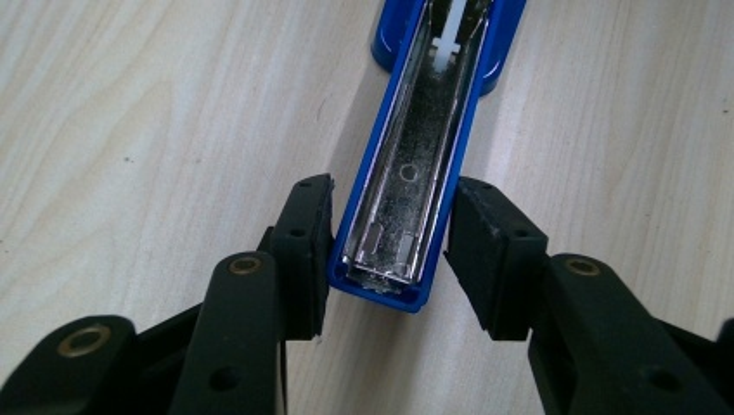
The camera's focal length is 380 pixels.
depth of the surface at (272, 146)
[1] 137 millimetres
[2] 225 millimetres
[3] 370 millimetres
1

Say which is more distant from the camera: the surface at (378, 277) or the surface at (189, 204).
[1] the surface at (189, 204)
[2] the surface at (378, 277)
1

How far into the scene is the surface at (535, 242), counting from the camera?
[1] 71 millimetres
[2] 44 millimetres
1

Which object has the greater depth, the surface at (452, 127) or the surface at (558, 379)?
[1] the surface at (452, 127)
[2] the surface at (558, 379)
1

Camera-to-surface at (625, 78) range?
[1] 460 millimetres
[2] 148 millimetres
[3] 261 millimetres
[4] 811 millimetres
2

